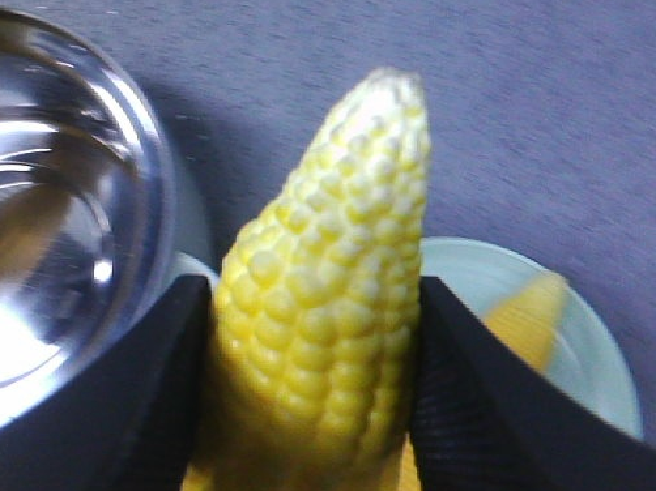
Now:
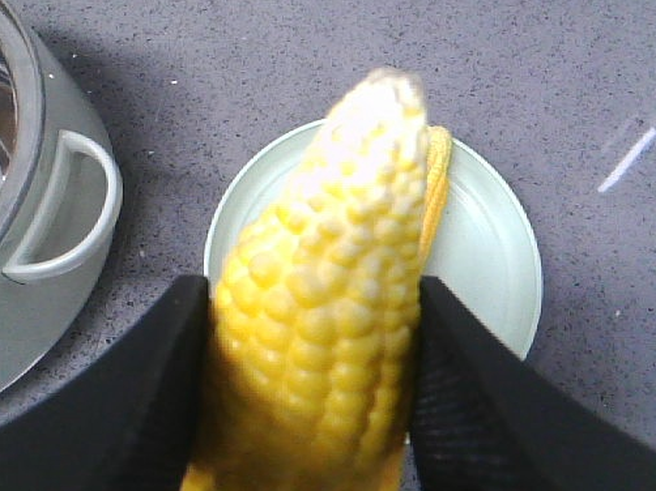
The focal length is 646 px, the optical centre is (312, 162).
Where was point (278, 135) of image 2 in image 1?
hidden
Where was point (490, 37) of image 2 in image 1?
[616, 171]
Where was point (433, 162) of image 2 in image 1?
[549, 323]
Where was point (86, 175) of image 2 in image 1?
hidden
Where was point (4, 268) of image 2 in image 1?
hidden
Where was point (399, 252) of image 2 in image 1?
moved
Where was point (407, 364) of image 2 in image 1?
on the gripper
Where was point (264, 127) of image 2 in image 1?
hidden
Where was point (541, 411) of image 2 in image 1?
on the gripper
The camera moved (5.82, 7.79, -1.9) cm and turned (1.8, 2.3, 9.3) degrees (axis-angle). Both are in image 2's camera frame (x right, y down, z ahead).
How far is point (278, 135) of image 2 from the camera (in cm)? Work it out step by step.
Same point in image 1: hidden, so can't triangulate
Depth ≈ 43.3 cm
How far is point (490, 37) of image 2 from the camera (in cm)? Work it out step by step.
Same point in image 1: (616, 171)
Lens distortion: small
Corrected for the turn = (616, 171) rotated by (-1.8, -2.3, -9.3) degrees = (584, 145)
Parallax in y = 145 - 37 = 108 px
Pixels from centre = 145 - 162 = -17 px
Depth = (focal length · move down - pixels from centre · move ahead) / parallax = (646 · 7.79 - (-17) · (-1.9)) / 108 = (5032.34 - 32.3) / 108 = 5000.04 / 108 = 46.3 cm
